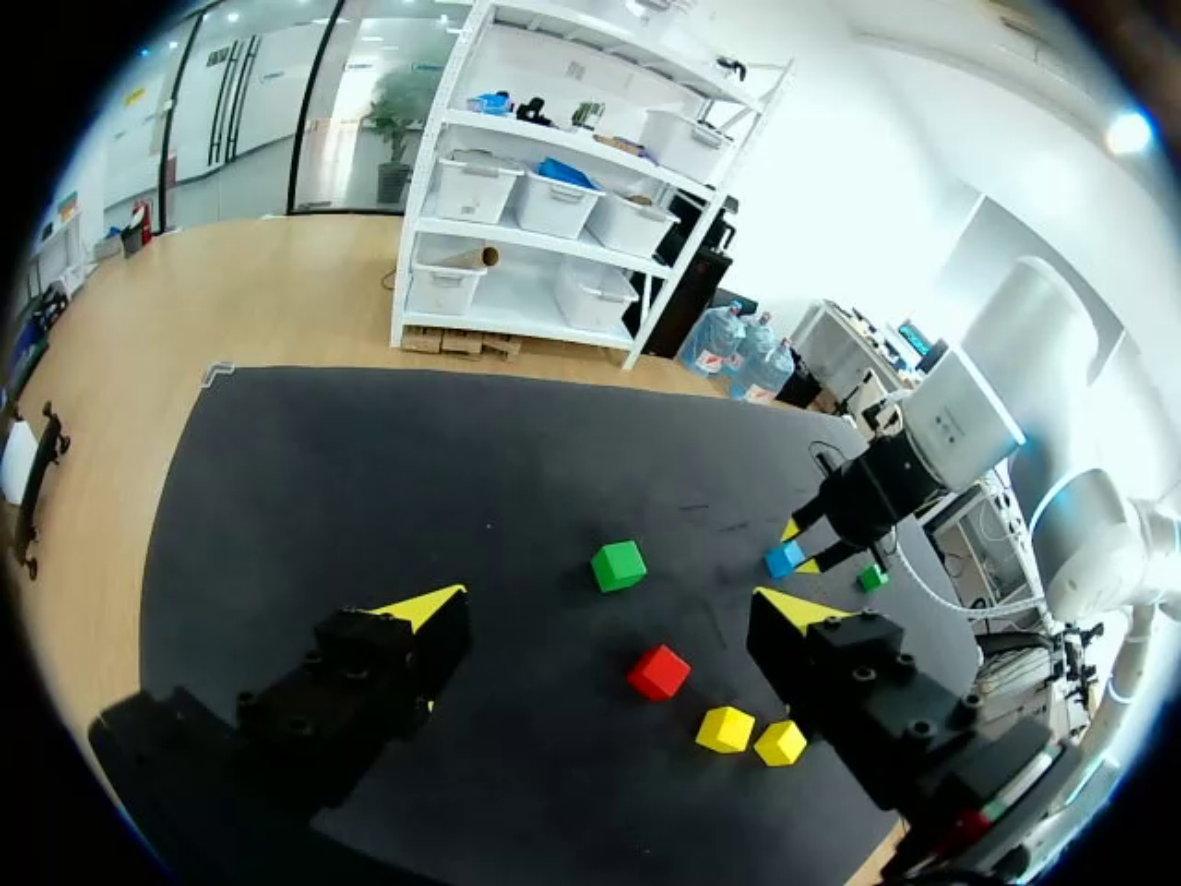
Can you tell how far the green cube located at (617, 563) is from the camera?
=> 0.294 m.
Before I pick it up, is the green cube located at (617, 563) wider than 0.09 m? Reply YES or NO.
=> NO.
I'm trying to figure out if the yellow cube located at (727, 728) or the end blue cube located at (781, 562) is closer to the camera. Which?
=> The yellow cube.
Give an estimate of the distance between the red cube located at (657, 674) and the end blue cube located at (781, 562).
=> 0.209 m.
